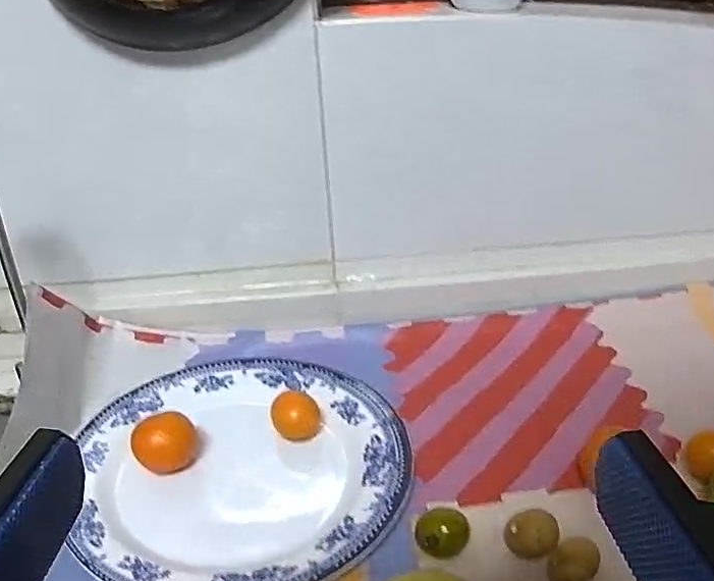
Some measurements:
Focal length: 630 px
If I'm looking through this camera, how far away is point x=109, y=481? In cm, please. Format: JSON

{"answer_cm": 36.0}

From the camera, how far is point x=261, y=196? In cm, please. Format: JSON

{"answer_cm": 46.9}

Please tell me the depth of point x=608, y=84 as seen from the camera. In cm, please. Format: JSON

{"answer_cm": 44.3}

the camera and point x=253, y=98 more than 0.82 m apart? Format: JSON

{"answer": false}

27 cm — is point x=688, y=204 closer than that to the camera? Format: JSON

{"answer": false}

